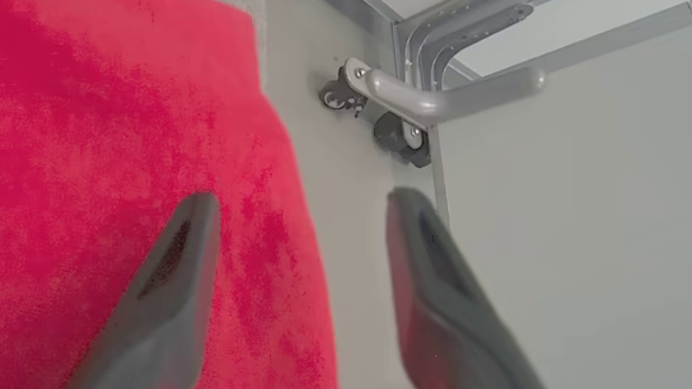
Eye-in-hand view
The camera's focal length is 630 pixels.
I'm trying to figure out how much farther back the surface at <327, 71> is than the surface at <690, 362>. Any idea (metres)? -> 0.199 m
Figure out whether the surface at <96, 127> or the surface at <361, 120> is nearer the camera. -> The surface at <96, 127>
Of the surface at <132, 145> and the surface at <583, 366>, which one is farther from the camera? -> The surface at <583, 366>
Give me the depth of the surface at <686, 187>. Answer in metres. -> 0.684 m
